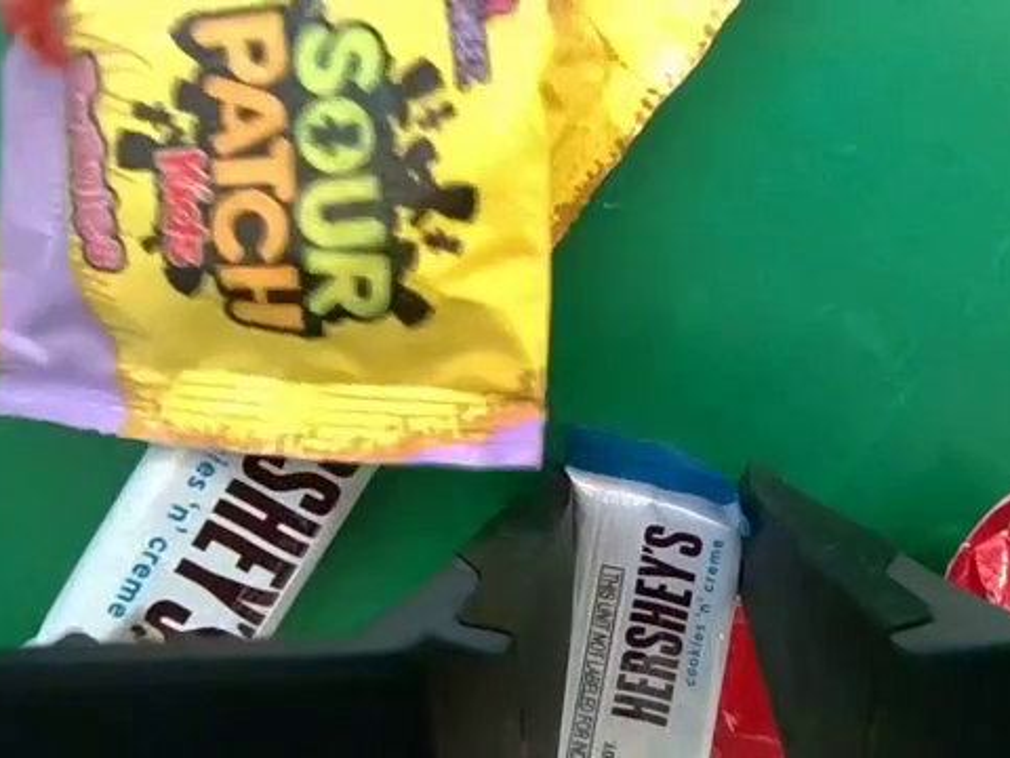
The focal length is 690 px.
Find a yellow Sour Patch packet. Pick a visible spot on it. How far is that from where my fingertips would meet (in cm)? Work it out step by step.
Where the fingertips would meet: pixel (668, 496), depth ≈ 10.9 cm
Yellow Sour Patch packet: pixel (308, 146), depth ≈ 7.0 cm
Forward = object depth - fingertip depth = 7.0 - 10.9 = -3.9 cm
Right of the fingertips ≈ -4.1 cm
Down from the fingertips ≈ -4.3 cm
Straight-line distance = √(forward² + right² + down²) = √((-3.9)² + (-4.1)² + (-4.3)²) = 7.1 cm
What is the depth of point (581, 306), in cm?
10.2
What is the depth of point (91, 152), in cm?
7.2
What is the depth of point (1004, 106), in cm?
10.1
